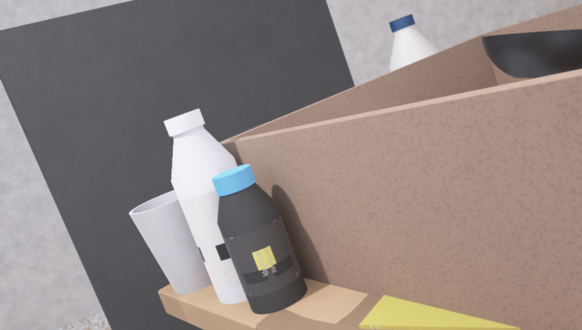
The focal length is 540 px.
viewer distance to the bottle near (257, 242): 385 millimetres
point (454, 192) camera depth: 268 millimetres
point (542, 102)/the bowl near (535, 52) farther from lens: the bowl near (535, 52)
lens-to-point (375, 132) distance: 298 millimetres
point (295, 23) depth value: 965 millimetres
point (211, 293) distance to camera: 480 millimetres
